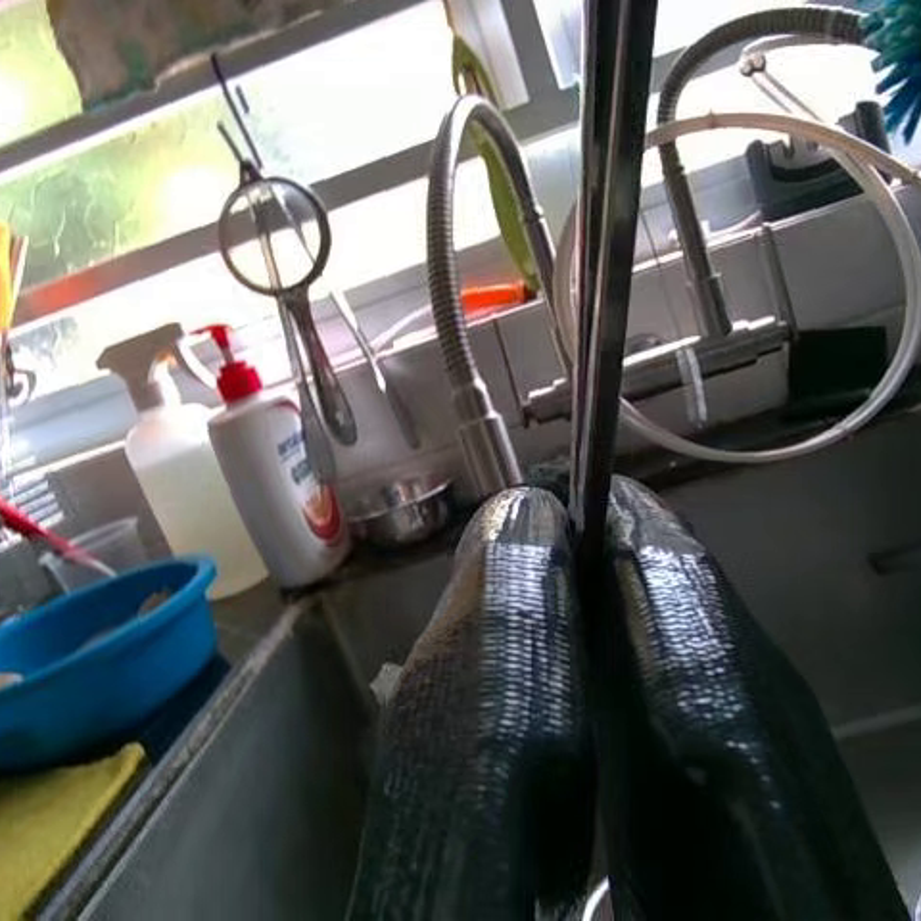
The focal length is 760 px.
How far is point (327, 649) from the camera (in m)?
0.527
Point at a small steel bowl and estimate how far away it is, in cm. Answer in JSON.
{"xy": [403, 513], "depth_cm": 54.1}
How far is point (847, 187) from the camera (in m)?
0.531
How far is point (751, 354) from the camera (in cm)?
49.7
